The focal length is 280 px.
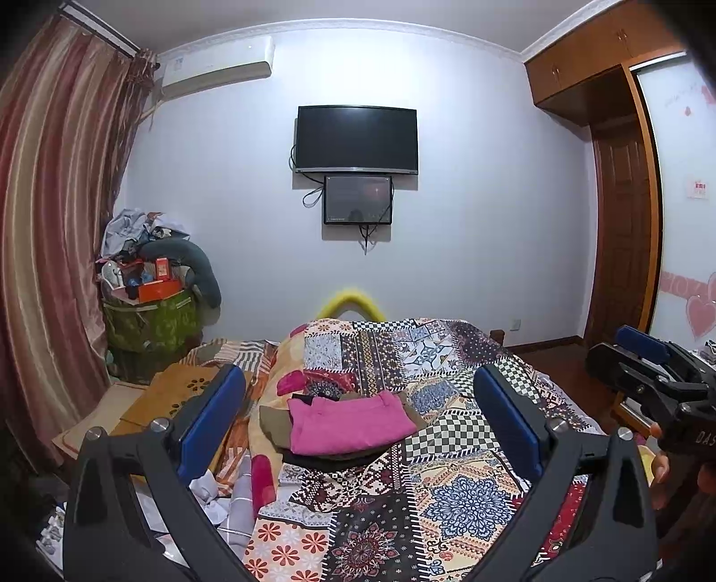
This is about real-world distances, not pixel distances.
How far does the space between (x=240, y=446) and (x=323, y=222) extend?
4.202 ft

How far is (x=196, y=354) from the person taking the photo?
971 mm

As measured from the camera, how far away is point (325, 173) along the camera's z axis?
1.516 m

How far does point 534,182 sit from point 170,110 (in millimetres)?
2764

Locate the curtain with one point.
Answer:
(49, 224)

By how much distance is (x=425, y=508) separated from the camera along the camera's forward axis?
284mm

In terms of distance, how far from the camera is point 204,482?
36.9 cm

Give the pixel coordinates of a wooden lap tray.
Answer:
(179,398)

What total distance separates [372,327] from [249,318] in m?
1.039

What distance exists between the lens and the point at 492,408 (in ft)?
0.293

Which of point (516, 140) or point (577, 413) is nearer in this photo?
point (577, 413)

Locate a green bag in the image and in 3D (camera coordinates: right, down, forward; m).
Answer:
[148,304], at (-1.133, 0.088, 1.155)

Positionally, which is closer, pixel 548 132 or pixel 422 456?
pixel 422 456

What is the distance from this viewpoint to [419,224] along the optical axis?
1.658 metres

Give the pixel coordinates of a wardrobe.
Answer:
(622, 224)

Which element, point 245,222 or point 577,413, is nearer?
point 577,413

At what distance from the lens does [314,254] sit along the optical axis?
5.416ft

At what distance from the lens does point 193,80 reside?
1223 millimetres

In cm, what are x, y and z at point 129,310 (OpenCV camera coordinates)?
(-128.8, 12.2, 114.0)

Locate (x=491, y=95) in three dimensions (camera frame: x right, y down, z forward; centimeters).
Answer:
(97.1, -142.1, 148.0)

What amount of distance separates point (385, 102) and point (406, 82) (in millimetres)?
234

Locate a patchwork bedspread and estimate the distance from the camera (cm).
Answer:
(448,483), 33.1 cm
